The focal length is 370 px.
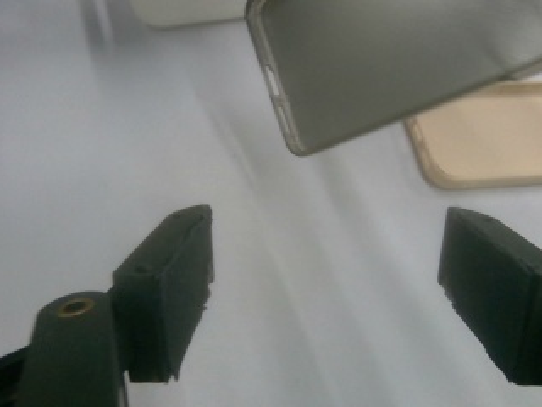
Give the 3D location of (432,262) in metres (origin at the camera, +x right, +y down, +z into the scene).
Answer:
(0.090, 0.032, 0.198)

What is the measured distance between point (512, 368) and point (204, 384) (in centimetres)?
13.3

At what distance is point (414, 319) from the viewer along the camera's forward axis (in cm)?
18.3

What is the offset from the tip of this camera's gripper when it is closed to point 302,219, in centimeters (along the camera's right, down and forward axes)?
(0.2, 0.3, 9.6)

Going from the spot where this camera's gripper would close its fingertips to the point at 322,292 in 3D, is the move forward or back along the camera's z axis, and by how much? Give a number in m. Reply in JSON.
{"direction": "forward", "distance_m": 0.076}

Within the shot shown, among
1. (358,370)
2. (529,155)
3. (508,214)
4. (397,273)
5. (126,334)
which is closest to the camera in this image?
(126,334)

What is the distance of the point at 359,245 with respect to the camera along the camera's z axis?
201 millimetres

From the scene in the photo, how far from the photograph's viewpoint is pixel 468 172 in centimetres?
22.7

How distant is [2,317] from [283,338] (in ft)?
0.427

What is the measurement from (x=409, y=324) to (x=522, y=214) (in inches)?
4.16

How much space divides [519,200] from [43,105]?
0.992 feet

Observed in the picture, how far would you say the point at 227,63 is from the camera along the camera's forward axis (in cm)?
26.3

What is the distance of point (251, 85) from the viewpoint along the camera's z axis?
0.835 ft

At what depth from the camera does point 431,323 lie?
0.182 meters

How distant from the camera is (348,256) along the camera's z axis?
0.649ft

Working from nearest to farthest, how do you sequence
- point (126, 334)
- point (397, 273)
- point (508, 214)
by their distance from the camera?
point (126, 334) → point (397, 273) → point (508, 214)

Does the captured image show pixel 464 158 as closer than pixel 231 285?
No

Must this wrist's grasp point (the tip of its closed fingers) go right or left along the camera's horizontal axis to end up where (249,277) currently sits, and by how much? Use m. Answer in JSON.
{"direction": "left", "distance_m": 0.027}

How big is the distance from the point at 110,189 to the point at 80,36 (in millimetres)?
132

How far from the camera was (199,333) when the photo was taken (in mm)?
177

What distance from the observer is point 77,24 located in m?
0.273

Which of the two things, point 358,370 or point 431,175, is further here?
point 431,175

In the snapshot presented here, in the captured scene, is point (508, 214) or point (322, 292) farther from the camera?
point (508, 214)

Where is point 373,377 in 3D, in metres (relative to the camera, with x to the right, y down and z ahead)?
(0.048, 0.082, 0.170)

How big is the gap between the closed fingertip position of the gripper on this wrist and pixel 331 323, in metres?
0.088

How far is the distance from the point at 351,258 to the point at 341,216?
2.6cm

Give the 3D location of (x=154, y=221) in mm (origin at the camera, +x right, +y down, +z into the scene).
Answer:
(-62, 10, 203)
